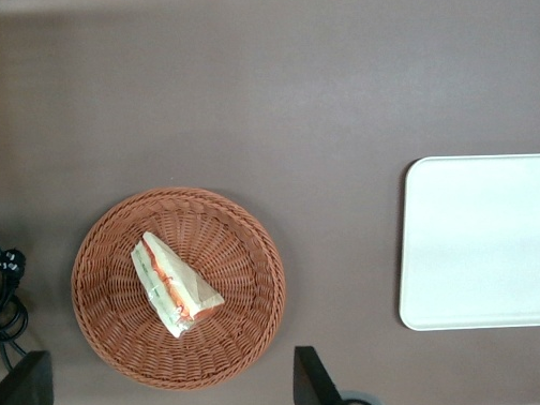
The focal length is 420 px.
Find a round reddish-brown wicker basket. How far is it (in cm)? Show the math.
Pixel: (235, 345)
Edge pixels: (71, 288), (284, 288)
Apparent span = 284 - 71 = 213 px
Physical span ~ 29.0 cm
Depth = focal length * physical span / apparent span = 420 * 29.0 / 213 = 57.2 cm
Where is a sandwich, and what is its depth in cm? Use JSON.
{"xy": [173, 285], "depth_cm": 52.0}
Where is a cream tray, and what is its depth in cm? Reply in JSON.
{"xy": [486, 241], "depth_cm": 62.0}
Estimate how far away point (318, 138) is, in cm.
59.2
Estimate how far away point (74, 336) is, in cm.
63.6
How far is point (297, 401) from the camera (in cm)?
14.3
